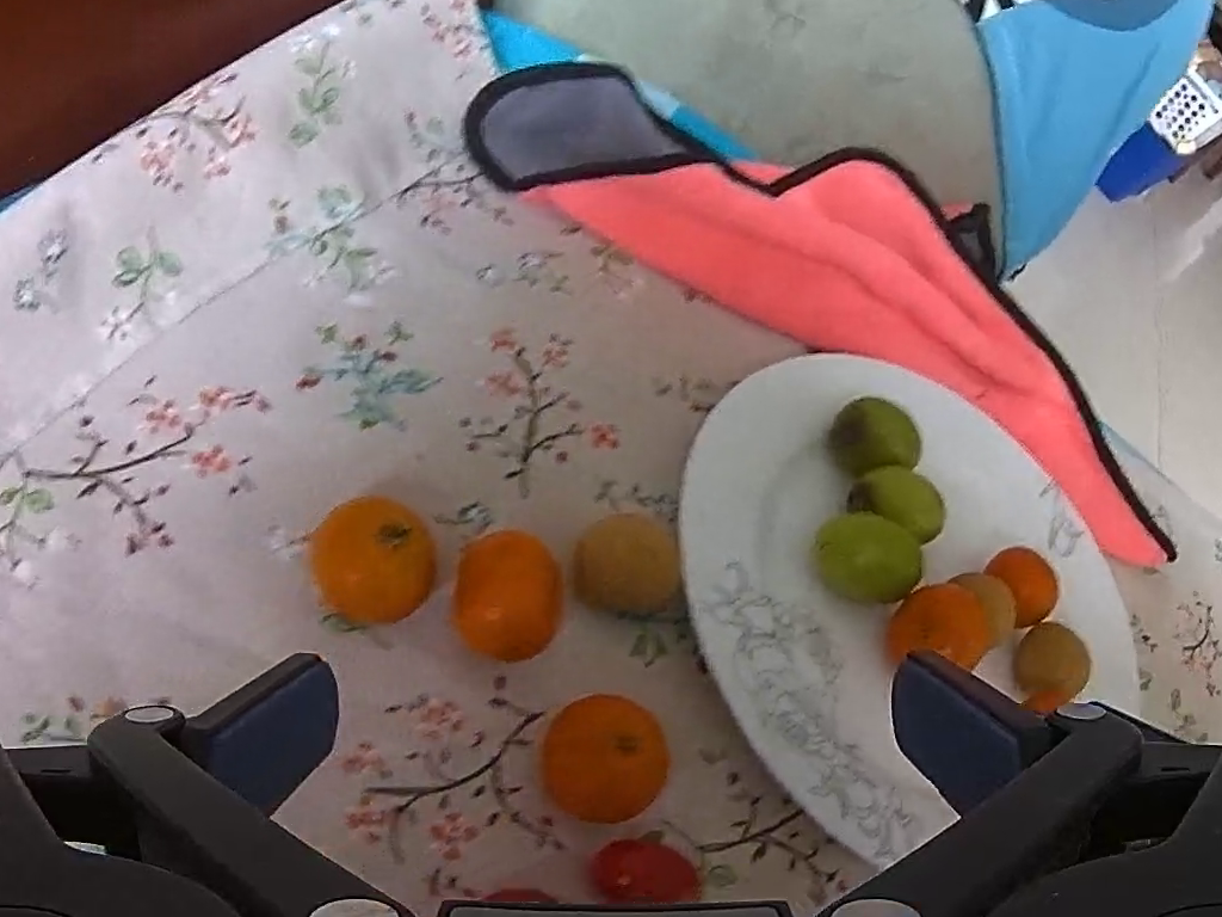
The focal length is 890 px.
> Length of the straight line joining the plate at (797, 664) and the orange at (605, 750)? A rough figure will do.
3 inches
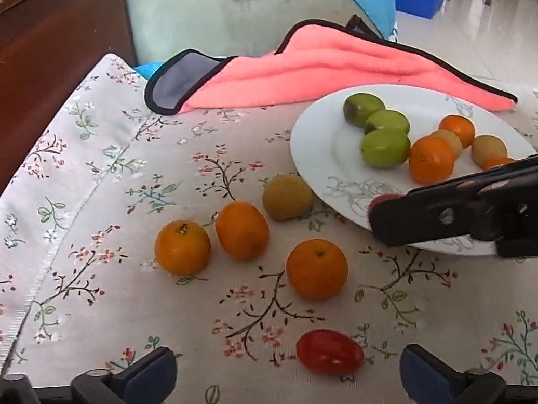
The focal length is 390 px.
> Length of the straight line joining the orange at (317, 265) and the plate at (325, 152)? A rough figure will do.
4 inches
